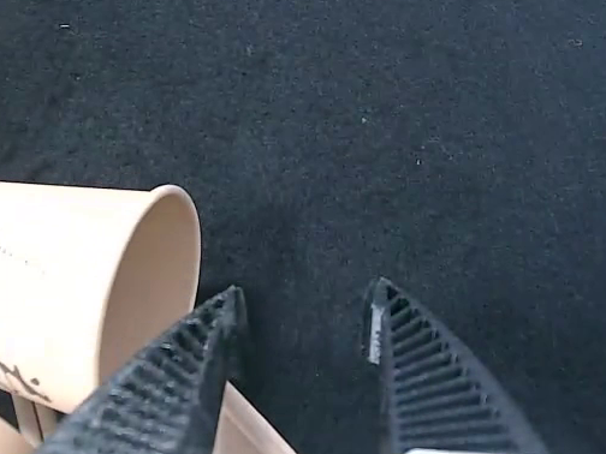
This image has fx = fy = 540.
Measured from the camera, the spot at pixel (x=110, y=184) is 219 millimetres away.
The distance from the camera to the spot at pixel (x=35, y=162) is 224 millimetres.
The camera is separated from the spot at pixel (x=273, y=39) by 248 millimetres.
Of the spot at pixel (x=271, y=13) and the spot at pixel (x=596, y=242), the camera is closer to the spot at pixel (x=596, y=242).
